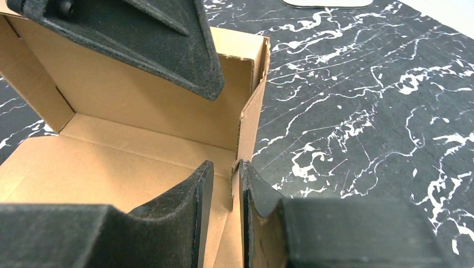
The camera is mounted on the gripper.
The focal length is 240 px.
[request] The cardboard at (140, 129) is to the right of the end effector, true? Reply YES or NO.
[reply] NO.
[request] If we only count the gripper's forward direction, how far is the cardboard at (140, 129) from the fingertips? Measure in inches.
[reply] 3.4 inches.
